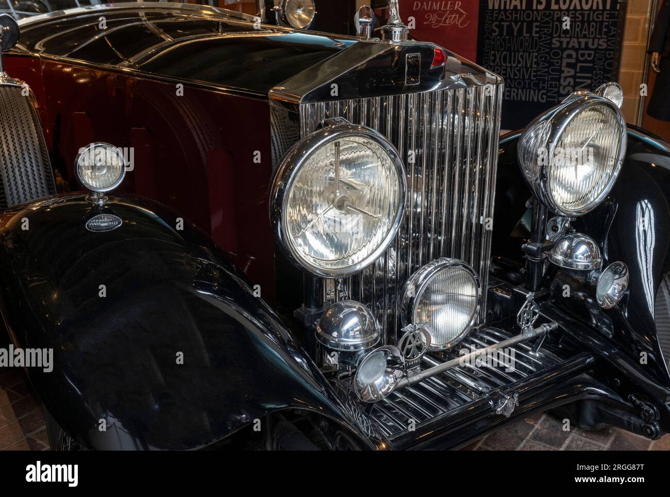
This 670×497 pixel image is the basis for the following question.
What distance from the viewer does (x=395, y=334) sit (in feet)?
6.66

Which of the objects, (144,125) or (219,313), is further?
(144,125)

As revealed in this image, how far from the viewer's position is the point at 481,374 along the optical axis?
194 cm

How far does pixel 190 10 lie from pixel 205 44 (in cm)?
81

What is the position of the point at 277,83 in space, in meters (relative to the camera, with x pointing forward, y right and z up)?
(1.75, -0.15, 0.43)

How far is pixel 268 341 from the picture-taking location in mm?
1428

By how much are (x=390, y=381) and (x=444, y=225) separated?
1.85 ft

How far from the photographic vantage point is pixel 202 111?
202 cm

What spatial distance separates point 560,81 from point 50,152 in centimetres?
429

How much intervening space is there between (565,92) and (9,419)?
4.93 metres

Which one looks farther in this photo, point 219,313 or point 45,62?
point 45,62

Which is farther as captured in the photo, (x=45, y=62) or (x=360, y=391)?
(x=45, y=62)

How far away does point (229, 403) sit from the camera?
4.16ft

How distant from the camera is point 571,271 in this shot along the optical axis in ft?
7.11

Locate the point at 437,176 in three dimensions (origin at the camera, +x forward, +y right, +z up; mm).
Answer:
(1957, 299, 210)

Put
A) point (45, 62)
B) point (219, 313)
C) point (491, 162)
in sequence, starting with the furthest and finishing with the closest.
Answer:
point (45, 62) → point (491, 162) → point (219, 313)

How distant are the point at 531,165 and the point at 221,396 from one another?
1.17 m

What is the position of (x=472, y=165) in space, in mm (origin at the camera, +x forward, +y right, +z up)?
(2043, 419, 254)

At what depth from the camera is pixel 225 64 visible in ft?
6.55

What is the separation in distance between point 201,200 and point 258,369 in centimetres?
94

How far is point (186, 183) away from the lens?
2215mm

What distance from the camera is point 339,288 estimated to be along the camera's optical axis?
1.78 meters

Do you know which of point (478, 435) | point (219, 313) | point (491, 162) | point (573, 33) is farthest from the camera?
point (573, 33)
